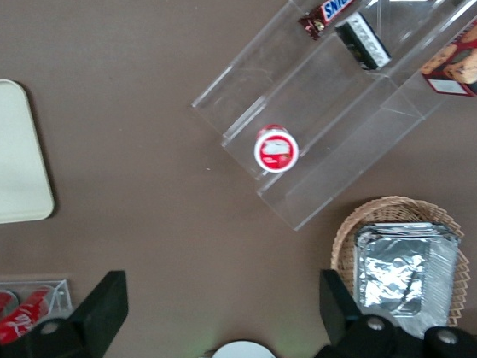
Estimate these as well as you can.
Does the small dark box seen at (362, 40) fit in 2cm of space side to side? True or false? false
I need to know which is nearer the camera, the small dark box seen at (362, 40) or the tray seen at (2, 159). the small dark box
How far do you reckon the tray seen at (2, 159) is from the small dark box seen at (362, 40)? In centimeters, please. 65.3cm
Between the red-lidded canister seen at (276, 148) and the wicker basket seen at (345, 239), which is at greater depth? the wicker basket
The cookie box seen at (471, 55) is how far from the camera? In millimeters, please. 336mm
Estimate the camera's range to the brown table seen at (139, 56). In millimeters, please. 565mm
